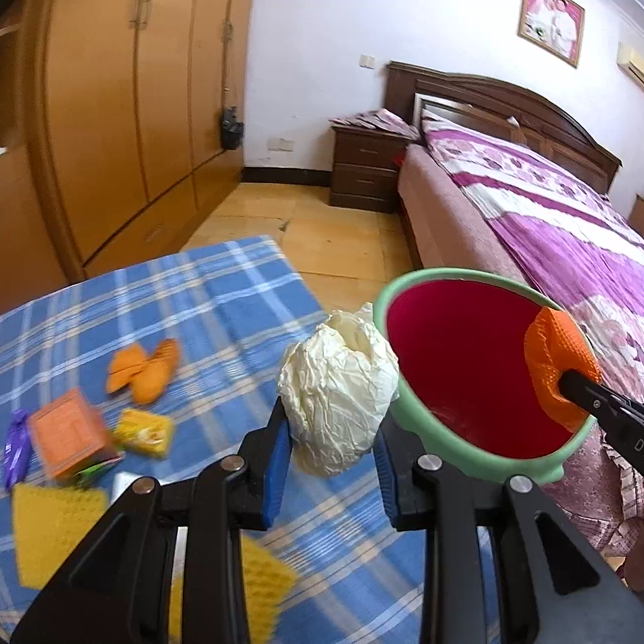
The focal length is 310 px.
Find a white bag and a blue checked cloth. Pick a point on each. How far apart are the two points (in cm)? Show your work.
White bag: pixel (338, 379), depth: about 9.6 cm
Blue checked cloth: pixel (233, 302), depth: about 29.3 cm
Difference across the image: about 11.1 cm
Depth difference = 29.3 - 9.6 = 19.7 cm
Distance = sqrt(difference across the image^2 + depth difference^2) = sqrt(11.1^2 + 19.7^2) = 22.6 cm
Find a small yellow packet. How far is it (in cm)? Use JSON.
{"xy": [145, 432], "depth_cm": 17.1}
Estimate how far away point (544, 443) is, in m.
0.247
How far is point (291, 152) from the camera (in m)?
1.839
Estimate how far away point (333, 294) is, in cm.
120.8
